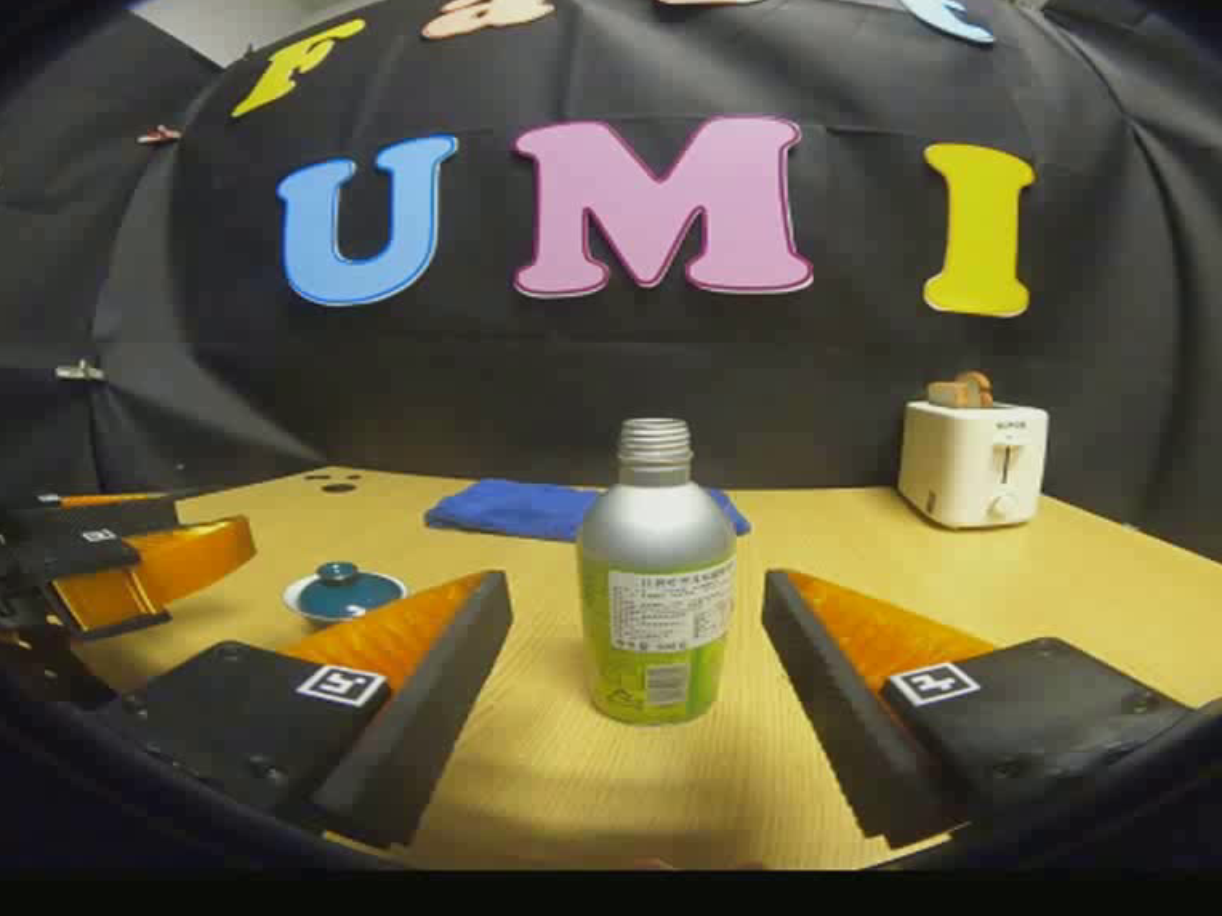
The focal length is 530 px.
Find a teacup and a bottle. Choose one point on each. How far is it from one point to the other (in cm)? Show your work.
Teacup: pixel (343, 591), depth ≈ 27.8 cm
Bottle: pixel (654, 574), depth ≈ 19.6 cm
Offset in the image plane ≈ 19.0 cm
Depth offset = 27.8 − 19.6 = 8.2 cm
Straight-line distance = √(offset in the image plane² + depth offset²) = √(19.0² + 8.2²) = 20.7 cm
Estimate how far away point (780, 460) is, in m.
0.681
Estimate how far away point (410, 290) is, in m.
0.675
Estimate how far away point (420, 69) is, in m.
0.565
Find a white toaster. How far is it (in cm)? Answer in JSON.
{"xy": [972, 462], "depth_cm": 45.6}
